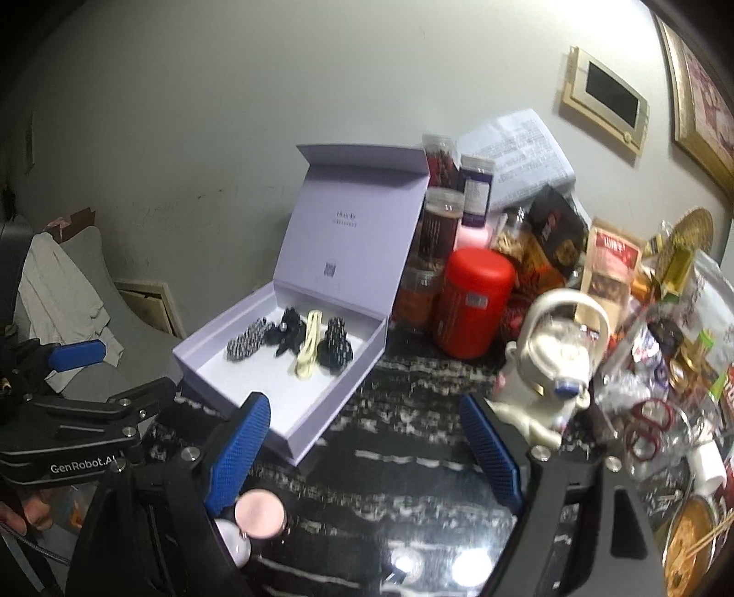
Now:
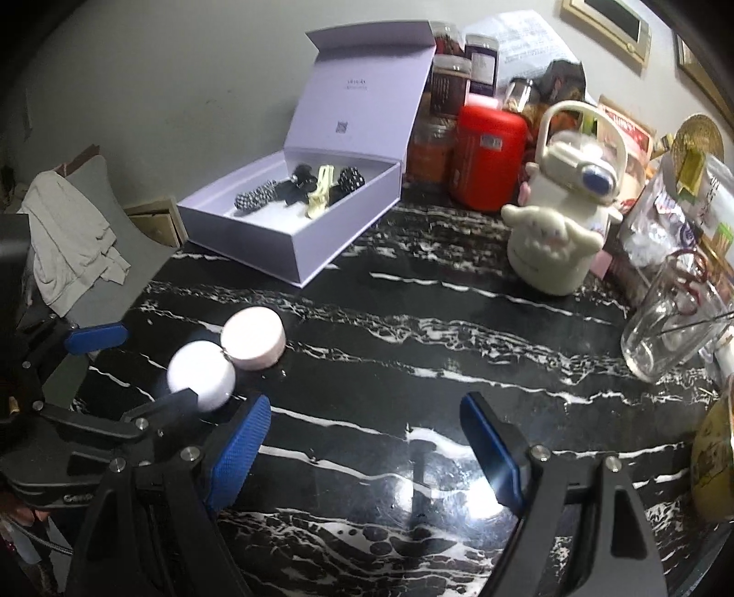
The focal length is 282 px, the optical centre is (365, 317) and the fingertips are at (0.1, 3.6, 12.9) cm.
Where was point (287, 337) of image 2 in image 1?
[287, 515]
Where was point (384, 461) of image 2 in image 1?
out of view
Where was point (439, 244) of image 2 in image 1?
[417, 412]
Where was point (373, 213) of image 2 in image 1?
[358, 379]
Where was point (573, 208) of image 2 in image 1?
[540, 409]
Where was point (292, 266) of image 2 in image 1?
[286, 449]
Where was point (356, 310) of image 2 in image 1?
[342, 489]
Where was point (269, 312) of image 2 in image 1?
[271, 497]
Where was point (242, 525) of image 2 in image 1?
out of view
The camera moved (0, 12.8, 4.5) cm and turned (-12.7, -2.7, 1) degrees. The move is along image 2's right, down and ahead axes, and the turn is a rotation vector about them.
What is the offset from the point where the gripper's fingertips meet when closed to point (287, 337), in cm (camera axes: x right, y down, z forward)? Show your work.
Match in image 1: (287, 515)
Lens distortion: too large to triangulate
Depth ≈ 22.7 cm
Right of the camera = (x - centre x) × depth / focal length = (287 - 365) × 22.7 / 282 = -6.3 cm
Down from the camera = (y - centre y) × depth / focal length = (337 - 317) × 22.7 / 282 = 1.6 cm
Offset = (right, down, depth) - fingertips = (-6.3, 1.6, 22.7) - (0.1, 3.6, 12.9) = (-6.4, -2.0, 9.8) cm
Would closing now pinch that exact spot? no
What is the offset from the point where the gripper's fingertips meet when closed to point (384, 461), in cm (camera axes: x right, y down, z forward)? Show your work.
Match in image 1: out of view, so can't triangulate
Depth ≈ 16.1 cm
Right of the camera ≈ 1.2 cm
Down from the camera ≈ 9.1 cm
Offset = (right, down, depth) - fingertips = (1.2, 9.1, 16.1) - (0.1, 3.6, 12.9) = (1.1, 5.5, 3.2) cm
Would closing now pinch that exact spot? no
